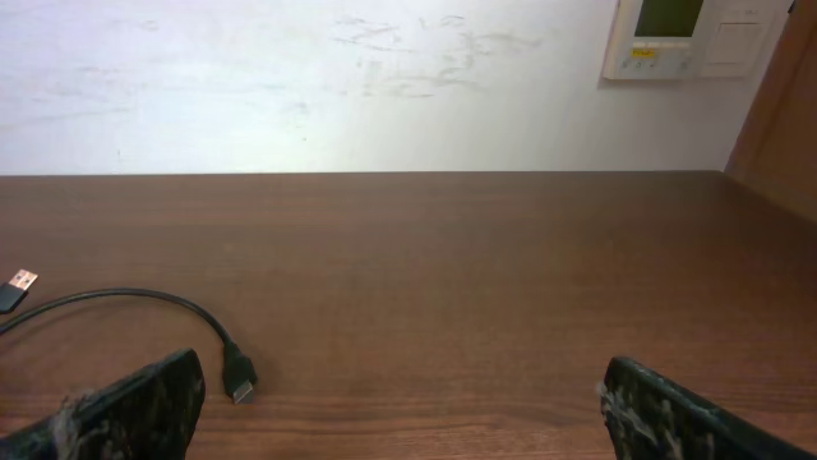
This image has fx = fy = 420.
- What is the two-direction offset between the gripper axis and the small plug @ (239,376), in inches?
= left: 4.6 and down: 5.6
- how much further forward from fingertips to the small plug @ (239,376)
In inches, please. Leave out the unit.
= 5.7
